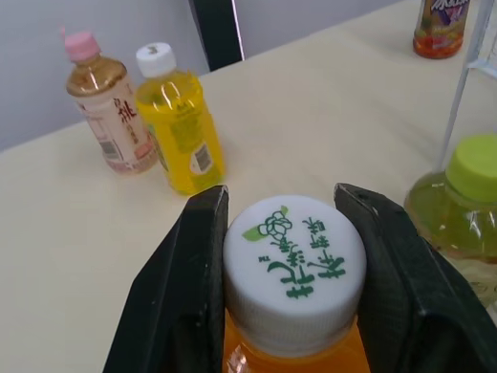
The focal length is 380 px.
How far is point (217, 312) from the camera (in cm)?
6.8
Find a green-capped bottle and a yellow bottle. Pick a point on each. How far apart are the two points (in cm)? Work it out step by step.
Green-capped bottle: pixel (468, 209), depth: about 18.4 cm
Yellow bottle: pixel (170, 102), depth: about 31.5 cm
Difference across the image: about 18.9 cm
Depth difference = 31.5 - 18.4 = 13.1 cm
Total distance = sqrt(difference across the image^2 + depth difference^2) = sqrt(18.9^2 + 13.1^2) = 23.0 cm
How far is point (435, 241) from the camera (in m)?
0.192
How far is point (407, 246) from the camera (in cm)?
6.7
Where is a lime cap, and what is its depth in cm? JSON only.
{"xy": [485, 168], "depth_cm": 16.8}
